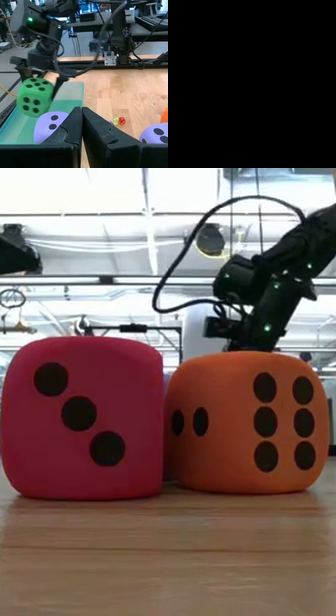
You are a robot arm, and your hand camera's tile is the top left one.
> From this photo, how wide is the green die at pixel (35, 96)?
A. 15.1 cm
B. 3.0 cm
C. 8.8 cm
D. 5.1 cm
C.
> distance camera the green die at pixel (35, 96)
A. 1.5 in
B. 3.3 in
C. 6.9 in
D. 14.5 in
D.
